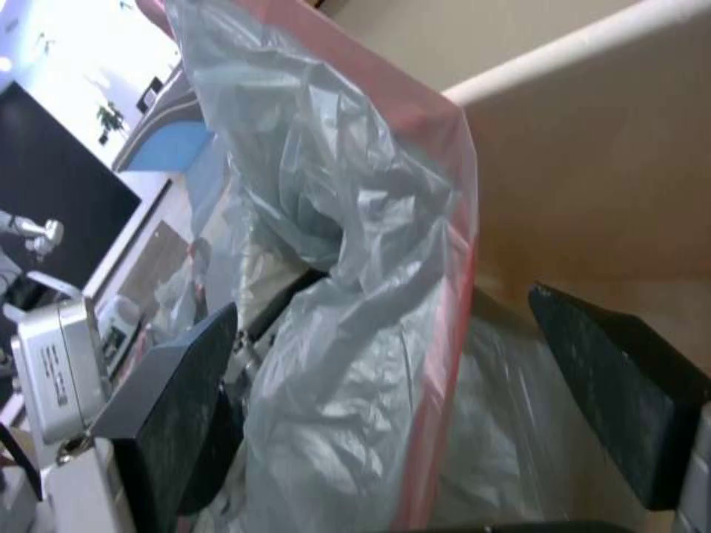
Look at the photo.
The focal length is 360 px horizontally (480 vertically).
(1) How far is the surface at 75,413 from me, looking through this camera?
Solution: 5.6 inches, roughly.
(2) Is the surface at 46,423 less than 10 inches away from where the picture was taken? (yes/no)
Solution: Yes.
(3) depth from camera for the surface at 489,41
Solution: 13.4 inches.
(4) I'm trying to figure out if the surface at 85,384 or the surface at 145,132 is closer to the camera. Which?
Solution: The surface at 85,384 is closer.
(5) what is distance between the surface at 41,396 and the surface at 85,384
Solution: Roughly 0.6 inches in a straight line.
